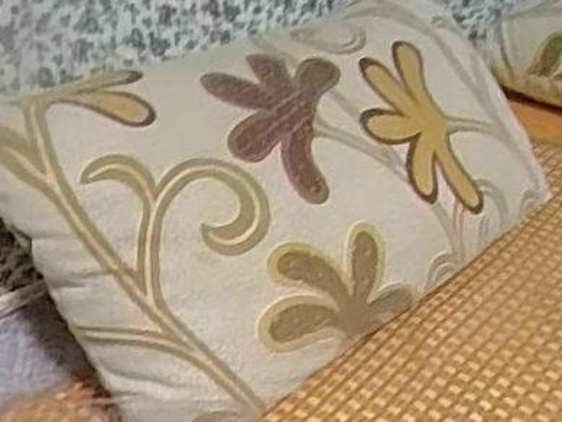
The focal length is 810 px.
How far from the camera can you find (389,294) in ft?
2.489

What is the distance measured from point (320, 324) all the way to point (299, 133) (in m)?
0.181

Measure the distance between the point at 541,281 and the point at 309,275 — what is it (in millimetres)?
315

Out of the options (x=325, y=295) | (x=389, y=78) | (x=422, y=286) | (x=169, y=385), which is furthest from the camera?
(x=389, y=78)

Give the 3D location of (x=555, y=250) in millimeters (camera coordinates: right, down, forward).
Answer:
(318, 46, 937)

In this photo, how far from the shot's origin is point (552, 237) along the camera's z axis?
96.0 centimetres

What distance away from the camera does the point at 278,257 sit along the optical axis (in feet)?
2.248

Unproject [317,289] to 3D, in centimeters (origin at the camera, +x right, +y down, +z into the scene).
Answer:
(3.1, 6.8, 69.8)

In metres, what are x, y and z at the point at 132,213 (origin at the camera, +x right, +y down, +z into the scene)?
(-0.119, 0.002, 0.652)

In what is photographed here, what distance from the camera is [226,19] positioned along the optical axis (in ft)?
3.054

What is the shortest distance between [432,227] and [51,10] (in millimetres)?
416

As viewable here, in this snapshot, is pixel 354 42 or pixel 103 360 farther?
pixel 354 42

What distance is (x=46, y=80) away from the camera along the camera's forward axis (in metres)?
0.757

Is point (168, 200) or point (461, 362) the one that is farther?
point (461, 362)

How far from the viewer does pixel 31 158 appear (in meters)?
0.650

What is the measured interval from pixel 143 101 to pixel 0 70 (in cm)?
12.6

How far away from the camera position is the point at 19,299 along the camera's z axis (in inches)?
29.05

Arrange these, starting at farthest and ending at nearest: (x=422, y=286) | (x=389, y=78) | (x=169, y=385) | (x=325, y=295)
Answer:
(x=389, y=78) > (x=422, y=286) > (x=325, y=295) > (x=169, y=385)

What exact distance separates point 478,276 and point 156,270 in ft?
1.281

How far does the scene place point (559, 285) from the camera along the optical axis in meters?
0.873

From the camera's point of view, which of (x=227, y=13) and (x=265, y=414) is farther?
(x=227, y=13)

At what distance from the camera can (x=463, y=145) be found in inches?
34.81

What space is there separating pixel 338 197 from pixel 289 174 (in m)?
0.052
